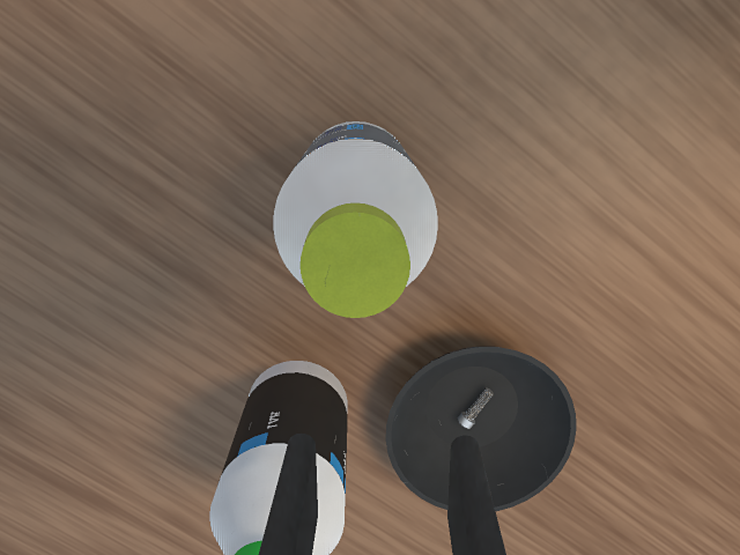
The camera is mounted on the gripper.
I need to know which is nearer the camera, the surface at (513, 8) or the bowl at (503, 428). Answer in JSON.
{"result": "surface at (513, 8)"}

So how far away from us is the bolt at (474, 409) in this picture, in centimetres? A rough figure will do. Answer in JSON.
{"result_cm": 34}

Looking at this photo, what's the depth of the surface at (69, 57), in centimetres? A rough figure will do. Answer in JSON.
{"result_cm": 29}

what is distance of the bottle at (355, 236) to the camera
I need it in centimetres. A rough figure will do. Answer in JSON.
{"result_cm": 16}

how far away is the surface at (256, 186) from the camera in this shot
I need it in centimetres. A rough figure will do. Answer in JSON.
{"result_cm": 31}

Given 70 cm, is the surface at (739, 375) nearer the camera than that? Answer in JSON.
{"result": true}

The surface at (439, 46) and the surface at (522, 526): which is further from the camera? Answer in JSON.
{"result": "surface at (522, 526)"}

